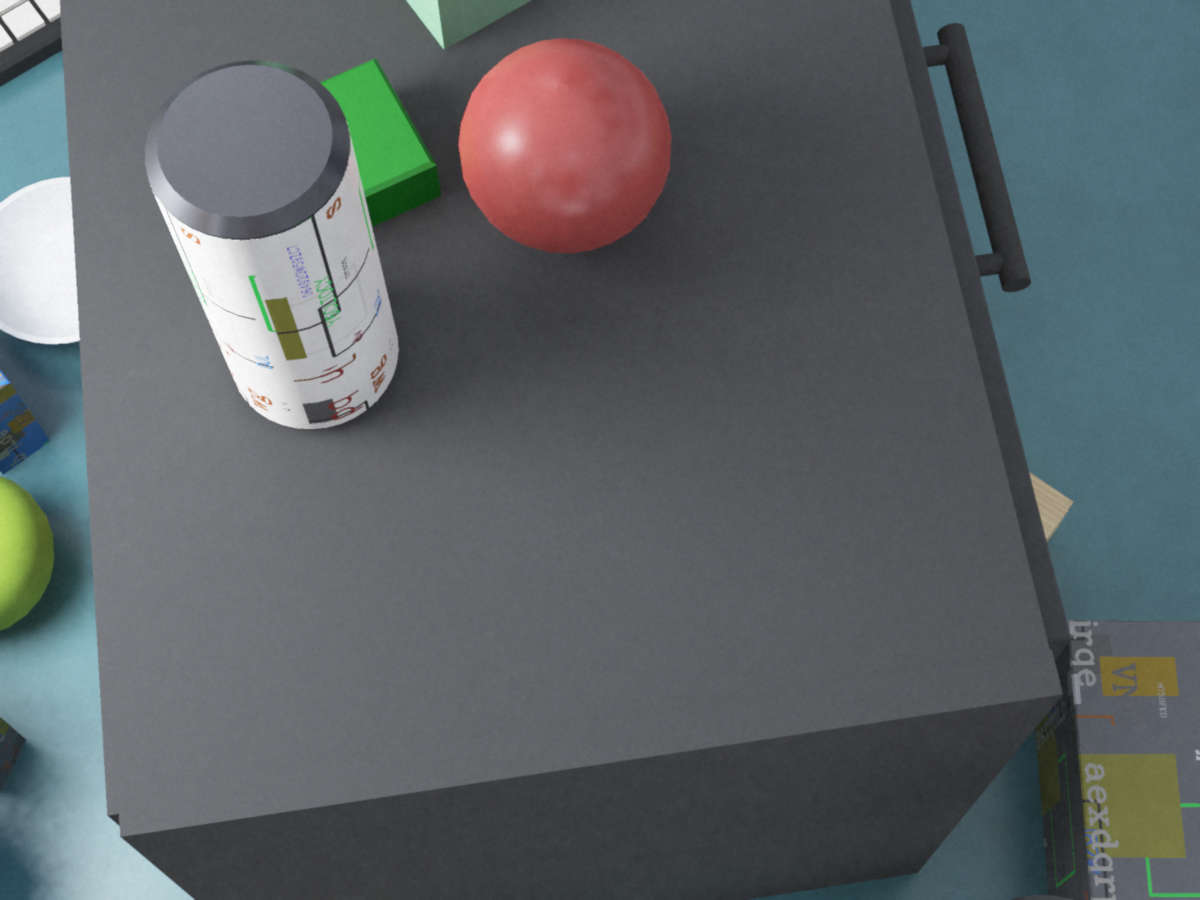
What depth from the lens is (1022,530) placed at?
24.60 inches

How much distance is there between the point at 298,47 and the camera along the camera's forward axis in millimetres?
675

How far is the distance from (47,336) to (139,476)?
0.359m

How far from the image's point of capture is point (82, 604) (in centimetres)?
91.5

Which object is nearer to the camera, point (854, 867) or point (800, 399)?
point (800, 399)

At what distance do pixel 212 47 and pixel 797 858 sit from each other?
1.254 ft

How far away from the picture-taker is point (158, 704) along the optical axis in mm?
589

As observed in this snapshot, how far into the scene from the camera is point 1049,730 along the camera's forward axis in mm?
861

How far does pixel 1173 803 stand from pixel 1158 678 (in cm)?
5.2

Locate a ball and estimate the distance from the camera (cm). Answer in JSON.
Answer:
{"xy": [565, 146], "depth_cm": 58.8}

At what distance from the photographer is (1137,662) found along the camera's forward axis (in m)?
0.821

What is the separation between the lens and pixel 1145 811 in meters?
0.798

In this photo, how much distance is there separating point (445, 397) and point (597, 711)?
0.113m

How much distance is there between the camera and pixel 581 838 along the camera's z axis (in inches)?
26.76

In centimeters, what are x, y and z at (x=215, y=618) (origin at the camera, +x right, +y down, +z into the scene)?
(-11.7, 5.1, 59.9)

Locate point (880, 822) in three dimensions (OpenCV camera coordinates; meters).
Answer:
(0.105, 0.139, 0.738)

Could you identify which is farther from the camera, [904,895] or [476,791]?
[904,895]

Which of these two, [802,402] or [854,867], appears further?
[854,867]
